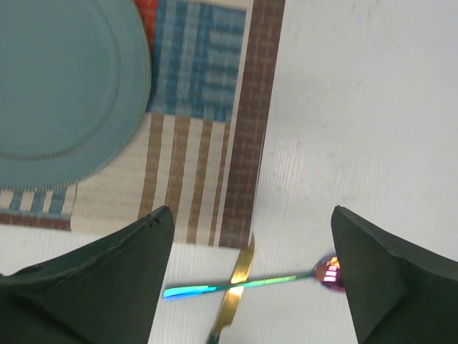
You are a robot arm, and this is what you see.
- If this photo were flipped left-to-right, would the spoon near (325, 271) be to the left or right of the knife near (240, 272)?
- Left.
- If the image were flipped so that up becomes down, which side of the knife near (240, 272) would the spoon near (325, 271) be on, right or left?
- Right.
